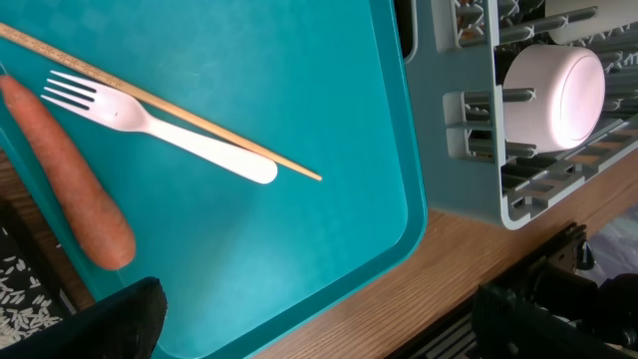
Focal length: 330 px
If a spotlight crossed the photo starting at the right edge, would it light the carrot before or after lighting the centre?
after

Suppose the left side of the image were blacked out. Would the carrot be hidden?
yes

